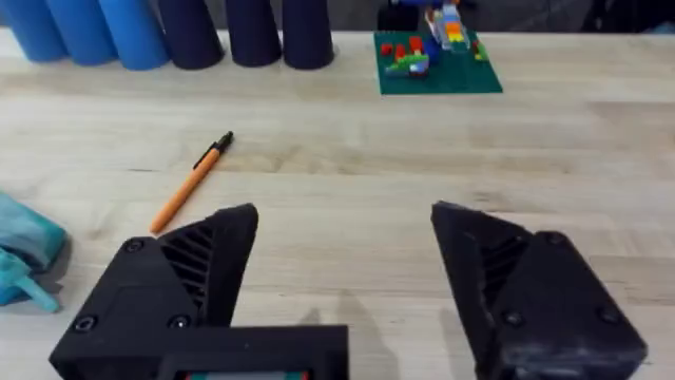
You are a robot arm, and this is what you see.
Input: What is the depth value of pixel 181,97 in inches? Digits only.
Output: 19.9
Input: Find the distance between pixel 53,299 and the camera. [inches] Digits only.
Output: 12.3
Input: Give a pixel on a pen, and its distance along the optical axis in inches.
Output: 192,182, 15.6 inches
